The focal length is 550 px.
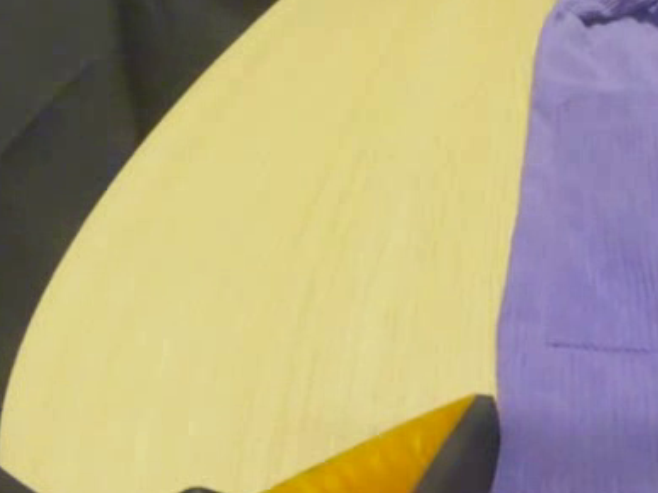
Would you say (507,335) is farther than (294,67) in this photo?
No

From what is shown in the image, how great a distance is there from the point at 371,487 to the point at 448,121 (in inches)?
9.85

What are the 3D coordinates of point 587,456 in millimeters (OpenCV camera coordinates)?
(72, 80, 151)

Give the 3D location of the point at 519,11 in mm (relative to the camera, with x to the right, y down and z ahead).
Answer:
(145, -223, 395)

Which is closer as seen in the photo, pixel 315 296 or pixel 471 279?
pixel 471 279

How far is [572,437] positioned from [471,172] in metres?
0.16

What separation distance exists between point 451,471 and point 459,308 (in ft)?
0.34

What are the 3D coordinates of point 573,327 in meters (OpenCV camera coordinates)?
(0.087, 0.036, 0.185)

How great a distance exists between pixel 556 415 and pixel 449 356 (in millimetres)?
49

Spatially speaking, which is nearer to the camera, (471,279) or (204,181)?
(471,279)

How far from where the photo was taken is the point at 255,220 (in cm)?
30.7

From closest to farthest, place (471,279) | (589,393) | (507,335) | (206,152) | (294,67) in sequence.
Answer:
(589,393) < (507,335) < (471,279) < (206,152) < (294,67)

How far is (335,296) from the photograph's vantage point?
24.6 centimetres

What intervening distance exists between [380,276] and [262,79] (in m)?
0.27

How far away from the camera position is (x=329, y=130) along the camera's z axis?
34.7 cm

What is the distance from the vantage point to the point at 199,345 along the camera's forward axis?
0.26 meters

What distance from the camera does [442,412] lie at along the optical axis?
0.487ft

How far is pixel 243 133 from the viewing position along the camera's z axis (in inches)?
15.21

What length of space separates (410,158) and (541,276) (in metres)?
0.12

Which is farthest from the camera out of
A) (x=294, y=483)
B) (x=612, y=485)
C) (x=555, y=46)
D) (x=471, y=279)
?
(x=555, y=46)

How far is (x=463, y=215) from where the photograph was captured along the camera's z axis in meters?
0.25

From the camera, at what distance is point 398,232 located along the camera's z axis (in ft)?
0.85

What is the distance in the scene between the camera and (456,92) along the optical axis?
1.073ft
